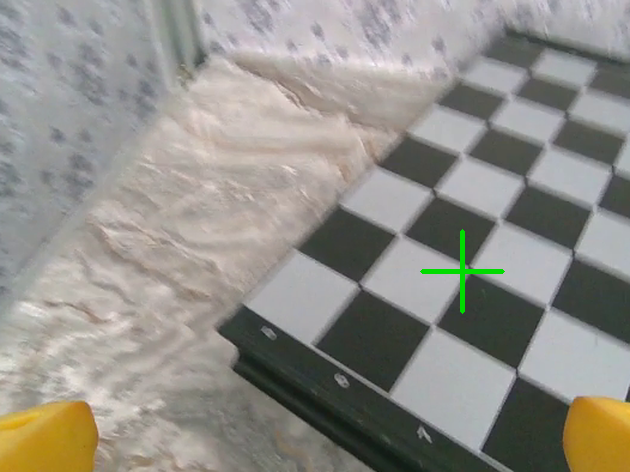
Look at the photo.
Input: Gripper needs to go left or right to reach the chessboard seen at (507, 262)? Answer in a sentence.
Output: I'm going with right.
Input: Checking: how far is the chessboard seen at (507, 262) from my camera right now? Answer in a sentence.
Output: It's 23.7 centimeters away.
